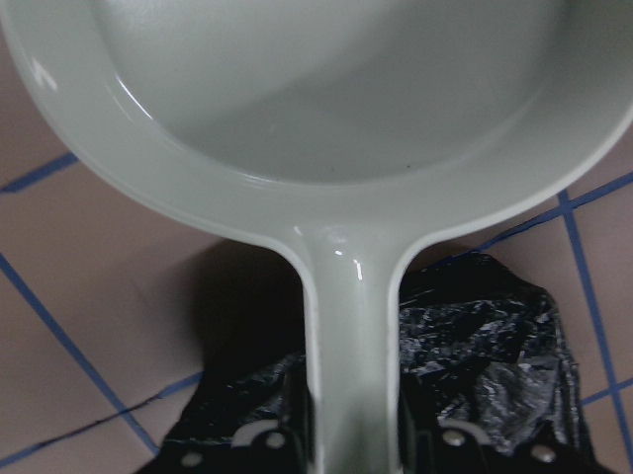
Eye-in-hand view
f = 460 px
Q1. Which is farther from the spot the photo was taken from, pixel (272, 77) or pixel (393, 264)? Answer in a sentence.
A1. Between pixel (272, 77) and pixel (393, 264), the greater distance from the camera belongs to pixel (272, 77).

Q2. Need to know the nearer one: pixel (510, 159) or pixel (480, 365). Answer in a sentence.
A2. Measured from the camera, the closer of pixel (510, 159) and pixel (480, 365) is pixel (510, 159).

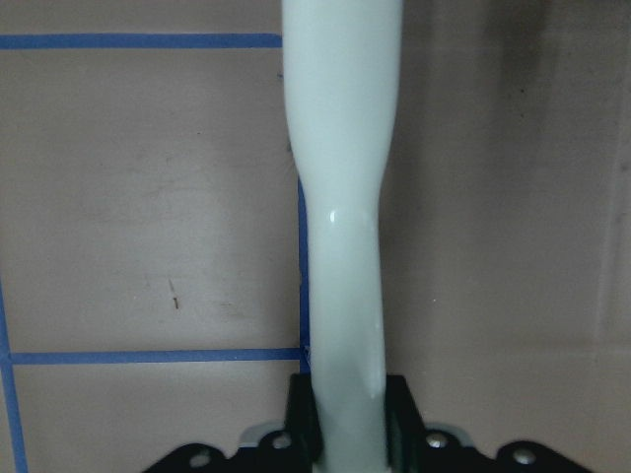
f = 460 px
Q3. Which is farther from the spot the photo was taken from, pixel (319, 195) or pixel (428, 410)? Answer in a sentence.
A3. Between pixel (319, 195) and pixel (428, 410), the greater distance from the camera belongs to pixel (428, 410).

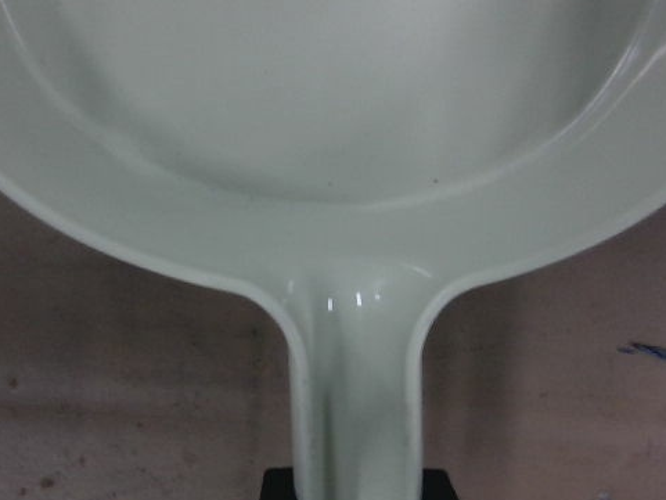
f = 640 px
Q4. Which is farther from the spot the photo was taken from, pixel (328, 452) or pixel (110, 269)? Answer in a sentence.
A4. Between pixel (328, 452) and pixel (110, 269), the greater distance from the camera belongs to pixel (110, 269).

